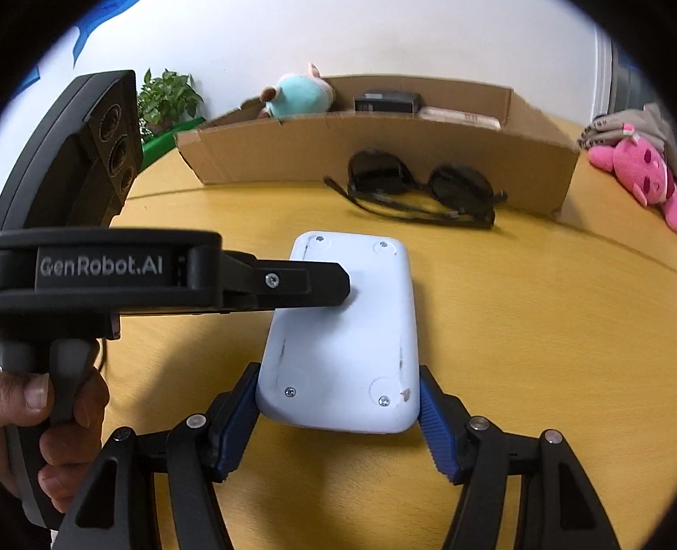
[request] How far off is the surface at (339, 158) from whoever took this picture?
[reply] 0.241 m
[request] Taking 0.3 m as the threshold, is the black box beyond it from the camera? Write 1 for yes and 0 for no.
[reply] 1
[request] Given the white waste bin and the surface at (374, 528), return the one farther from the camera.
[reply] This image doesn't seem to have a white waste bin in it.
[request] Can the camera see the teal plush toy right now? Write 1 for yes and 0 for no.
[reply] 1
[request] Tell me how far into the scene the surface at (511, 135) sits, measured from the camera.
[reply] 0.161 m
